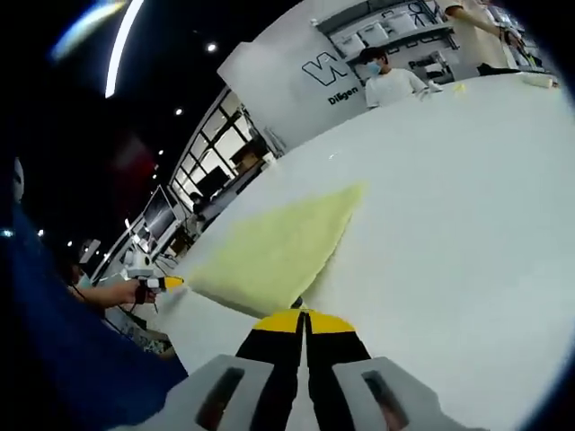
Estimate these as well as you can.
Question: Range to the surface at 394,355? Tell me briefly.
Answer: It's about 8.8 cm away.

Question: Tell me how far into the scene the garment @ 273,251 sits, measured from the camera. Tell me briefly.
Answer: 28.8 cm, roughly.

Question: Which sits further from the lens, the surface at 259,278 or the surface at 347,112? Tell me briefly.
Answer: The surface at 347,112 is further.

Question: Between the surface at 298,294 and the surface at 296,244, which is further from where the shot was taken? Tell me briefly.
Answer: The surface at 296,244 is further away.

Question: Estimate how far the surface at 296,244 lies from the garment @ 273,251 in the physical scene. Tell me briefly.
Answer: Approximately 4.5 cm.

